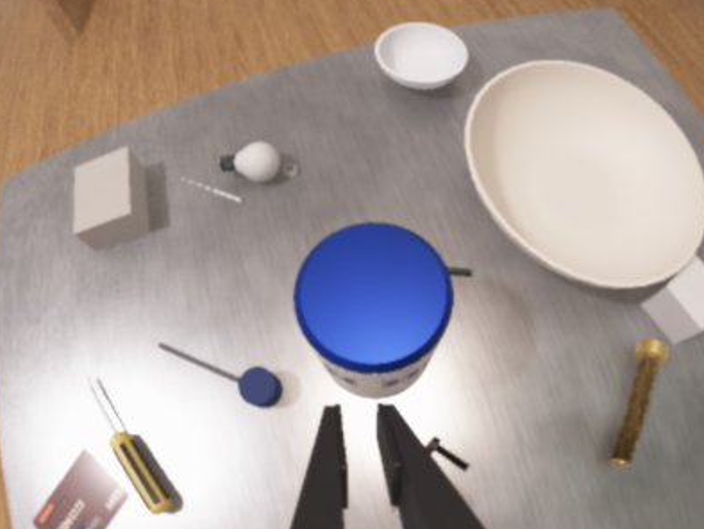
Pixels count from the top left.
### Please give distance of the can seen at [374, 306] from the bolt seen at [445, 453]. In mm, please.
about 129 mm

### What is the depth value of the cylinder seen at [259, 386]? In mm, please.
about 285 mm

### So how far away from us is the bolt seen at [445, 453] in this picture? In mm, please.
about 276 mm

